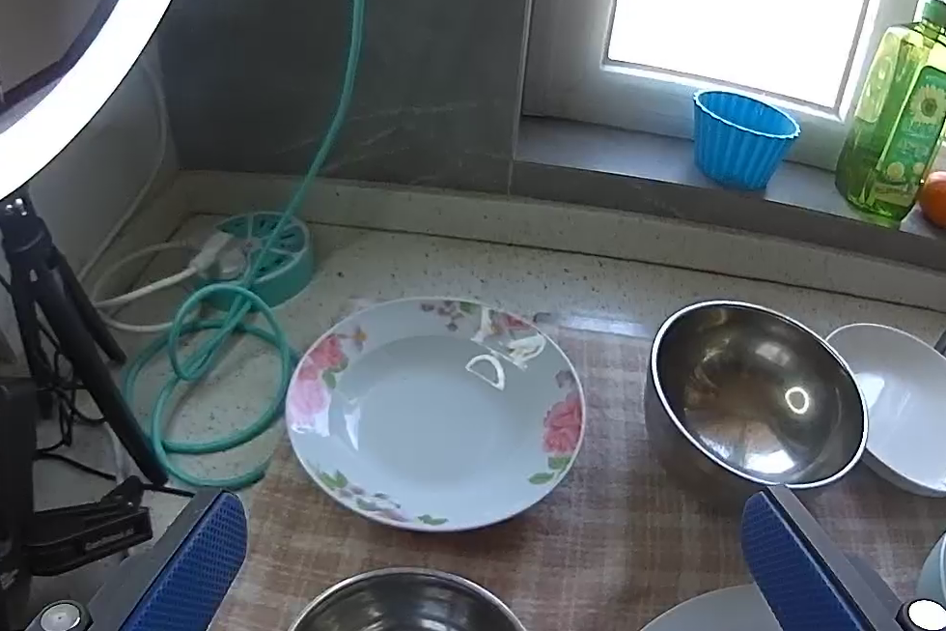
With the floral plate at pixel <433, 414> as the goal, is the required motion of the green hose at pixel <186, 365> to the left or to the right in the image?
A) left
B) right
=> B)
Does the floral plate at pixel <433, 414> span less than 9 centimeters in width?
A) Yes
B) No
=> B)
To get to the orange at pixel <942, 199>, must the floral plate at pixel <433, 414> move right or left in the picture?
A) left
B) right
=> B)
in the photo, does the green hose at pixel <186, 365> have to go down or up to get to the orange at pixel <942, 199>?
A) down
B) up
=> B)
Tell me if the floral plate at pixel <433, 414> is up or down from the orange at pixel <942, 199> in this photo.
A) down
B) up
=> A)
